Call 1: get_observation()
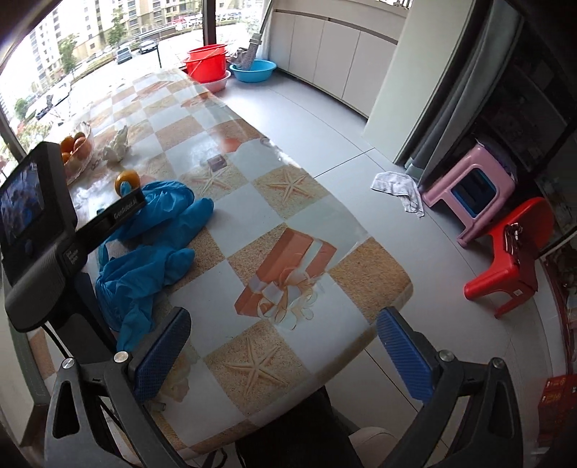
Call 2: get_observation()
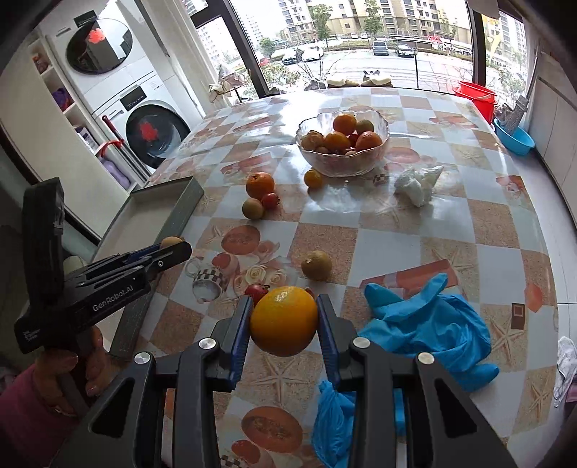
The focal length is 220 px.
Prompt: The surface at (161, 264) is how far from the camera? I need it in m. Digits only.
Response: 0.164

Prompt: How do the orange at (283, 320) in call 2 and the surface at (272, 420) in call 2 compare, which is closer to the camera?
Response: orange at (283, 320) in call 2

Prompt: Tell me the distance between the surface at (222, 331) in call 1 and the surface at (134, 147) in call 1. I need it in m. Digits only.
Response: 0.301

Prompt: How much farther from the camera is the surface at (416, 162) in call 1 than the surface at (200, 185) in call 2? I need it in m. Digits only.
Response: 0.579

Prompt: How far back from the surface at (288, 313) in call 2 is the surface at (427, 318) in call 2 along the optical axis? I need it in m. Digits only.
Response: 0.026

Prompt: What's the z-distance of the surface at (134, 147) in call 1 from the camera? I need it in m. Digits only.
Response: 0.263

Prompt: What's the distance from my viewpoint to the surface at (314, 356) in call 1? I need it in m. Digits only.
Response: 0.165

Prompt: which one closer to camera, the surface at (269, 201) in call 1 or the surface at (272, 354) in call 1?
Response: surface at (272, 354) in call 1

